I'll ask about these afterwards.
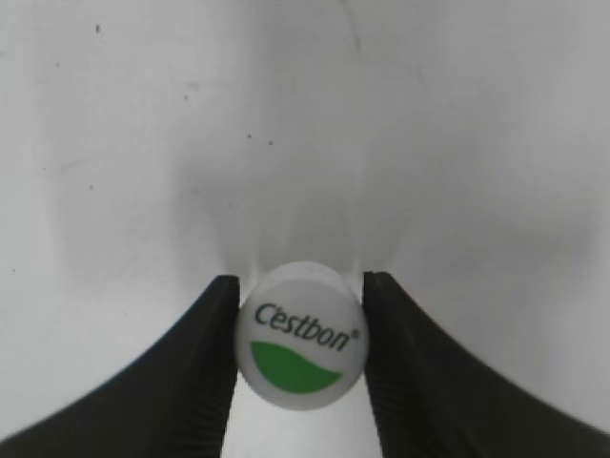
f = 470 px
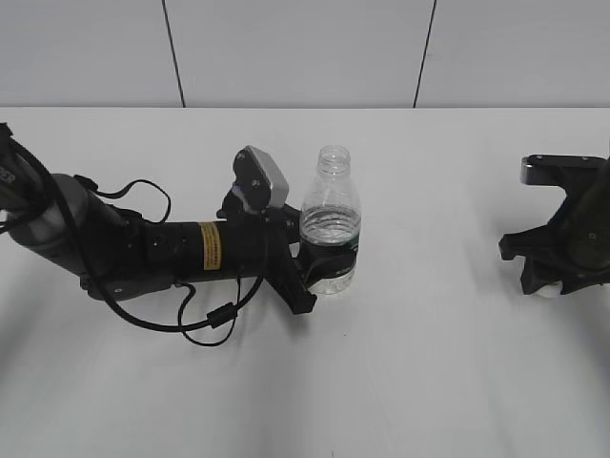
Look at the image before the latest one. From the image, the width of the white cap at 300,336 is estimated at 0.031 m.
